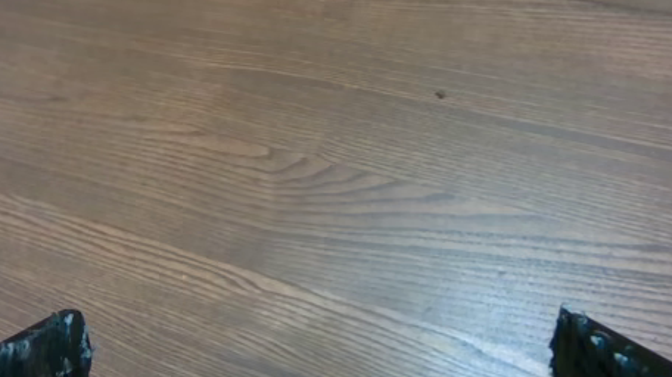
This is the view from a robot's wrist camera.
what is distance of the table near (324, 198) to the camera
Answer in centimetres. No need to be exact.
The camera sees the table near (324, 198) at a depth of 46 cm.
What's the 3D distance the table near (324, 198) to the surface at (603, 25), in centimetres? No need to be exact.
From the table near (324, 198) to the surface at (603, 25) it is 35 cm.
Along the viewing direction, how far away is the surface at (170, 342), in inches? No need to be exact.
The depth of the surface at (170, 342) is 17 in.
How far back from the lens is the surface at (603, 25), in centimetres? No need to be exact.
The distance between the lens and the surface at (603, 25) is 50 cm.
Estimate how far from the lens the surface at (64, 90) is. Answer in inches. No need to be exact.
Looking through the camera, the surface at (64, 90) is about 21 in away.
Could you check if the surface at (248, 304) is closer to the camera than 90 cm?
yes
